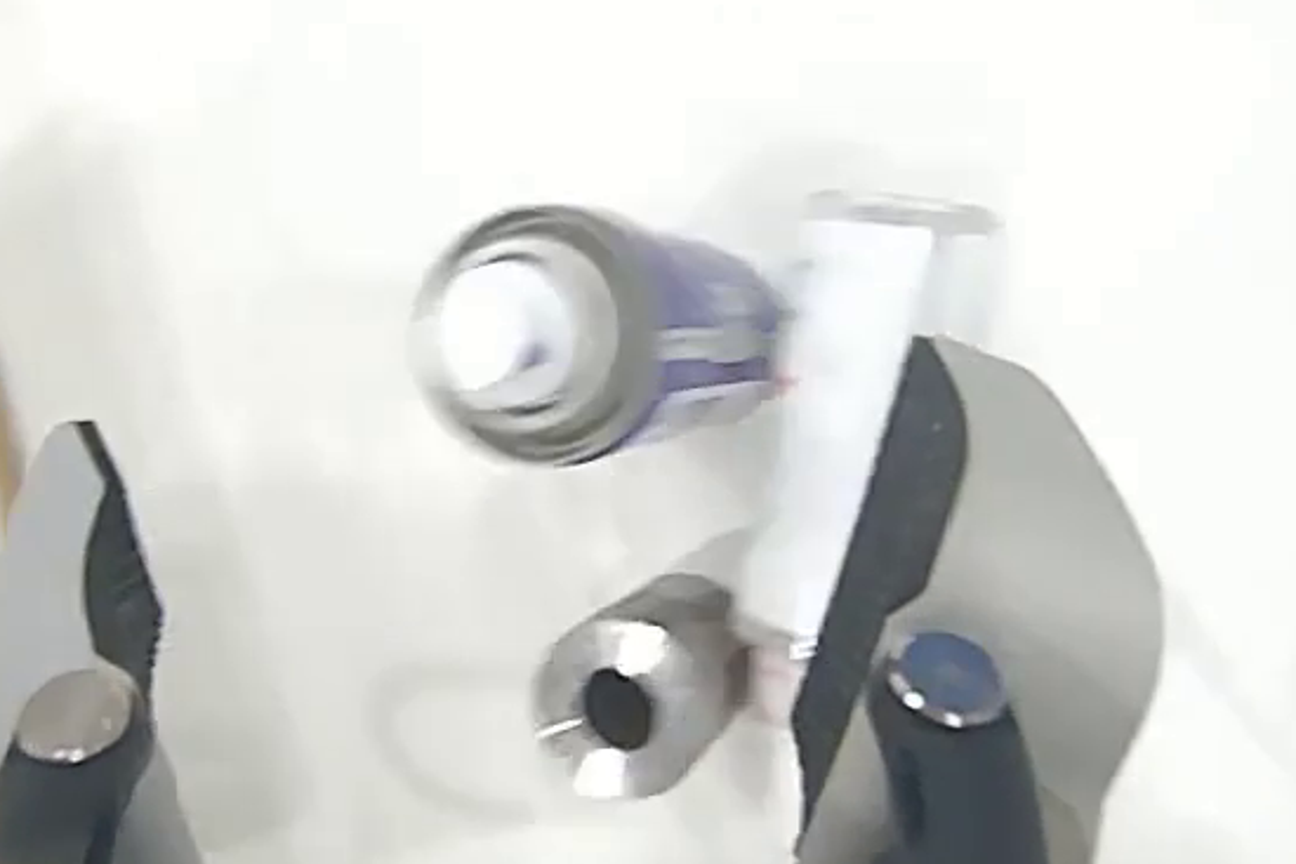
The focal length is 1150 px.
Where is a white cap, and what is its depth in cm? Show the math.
Location: (505, 323)
Edges: (504, 257), (504, 410)
Span in the image = 410 - 257 = 153 px
Real span ≈ 2.3 cm
Depth = focal length · real span / span in the image = 1150 · 2.3 / 153 = 17.3 cm
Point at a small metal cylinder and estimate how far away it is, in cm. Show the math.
Location: (639, 686)
Edges: (553, 750), (736, 635)
Span in the image = √((736 - 553)² + (750 - 635)²) = 216 px
Real span ≈ 4.5 cm
Depth = focal length · real span / span in the image = 1150 · 4.5 / 216 = 24.0 cm
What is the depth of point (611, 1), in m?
0.277
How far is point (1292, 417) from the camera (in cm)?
22.2
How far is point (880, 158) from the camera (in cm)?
25.3
